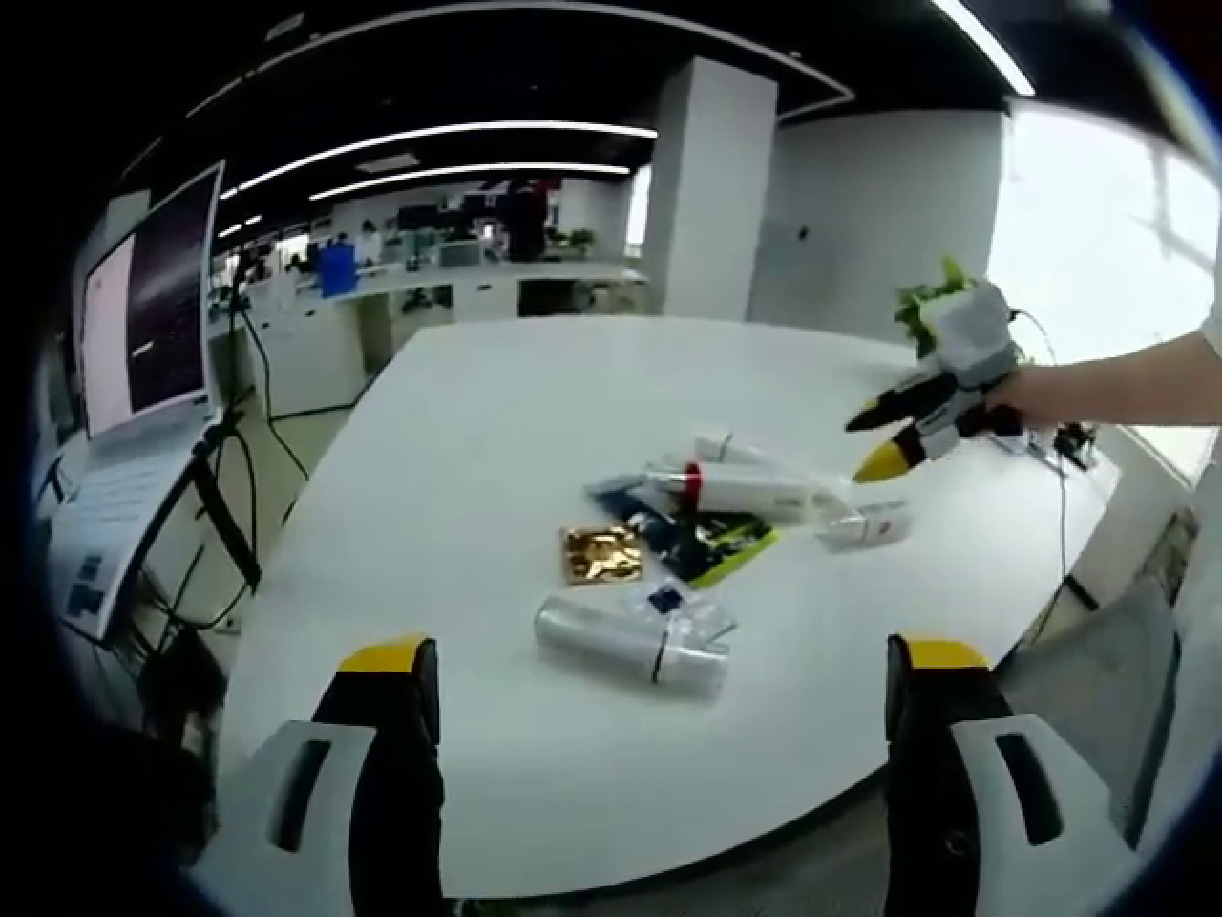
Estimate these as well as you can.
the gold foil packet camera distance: 32.2 centimetres.
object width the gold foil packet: 6.4 centimetres.
